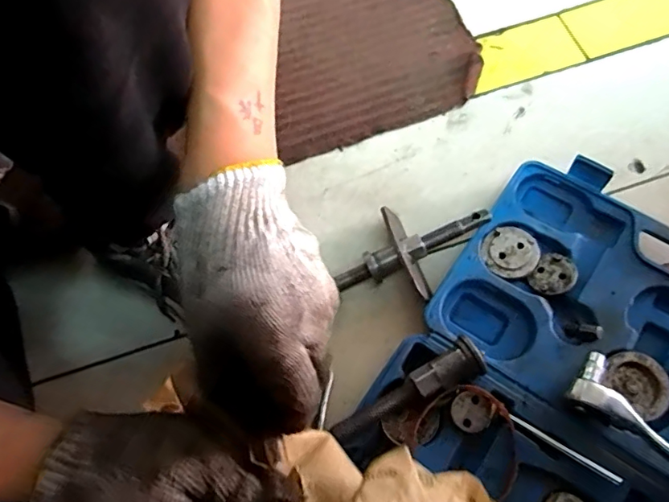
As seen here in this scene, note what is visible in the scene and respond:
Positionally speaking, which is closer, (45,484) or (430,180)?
(45,484)

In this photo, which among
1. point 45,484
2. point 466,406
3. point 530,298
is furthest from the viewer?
point 530,298

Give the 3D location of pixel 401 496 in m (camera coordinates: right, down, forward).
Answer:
(0.031, 0.113, 0.239)

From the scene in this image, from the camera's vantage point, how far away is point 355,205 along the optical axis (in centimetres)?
51.8

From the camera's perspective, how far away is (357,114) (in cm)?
56.2

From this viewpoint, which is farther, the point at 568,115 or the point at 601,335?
the point at 568,115

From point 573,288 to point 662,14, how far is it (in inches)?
18.93

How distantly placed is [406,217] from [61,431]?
340 mm

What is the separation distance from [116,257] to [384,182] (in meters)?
0.26

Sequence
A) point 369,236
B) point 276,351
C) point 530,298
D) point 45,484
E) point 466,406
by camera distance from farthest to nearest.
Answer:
point 369,236
point 530,298
point 466,406
point 45,484
point 276,351

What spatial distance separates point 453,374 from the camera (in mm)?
397

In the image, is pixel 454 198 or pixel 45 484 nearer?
pixel 45 484

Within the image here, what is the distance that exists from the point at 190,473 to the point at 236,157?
16.0 centimetres

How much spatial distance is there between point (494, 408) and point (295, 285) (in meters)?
0.24

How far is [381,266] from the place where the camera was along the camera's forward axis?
46.1 cm

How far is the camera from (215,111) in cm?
27.0

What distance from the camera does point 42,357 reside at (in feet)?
1.60

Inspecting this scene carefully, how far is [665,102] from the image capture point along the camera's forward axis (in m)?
0.54

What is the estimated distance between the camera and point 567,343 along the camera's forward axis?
1.406 ft

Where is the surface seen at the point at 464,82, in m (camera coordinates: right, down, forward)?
(0.141, -0.183, 0.564)

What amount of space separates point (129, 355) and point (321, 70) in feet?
1.17

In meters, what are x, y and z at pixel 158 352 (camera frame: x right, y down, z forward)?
(-0.159, 0.091, 0.477)

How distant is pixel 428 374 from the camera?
39.9cm
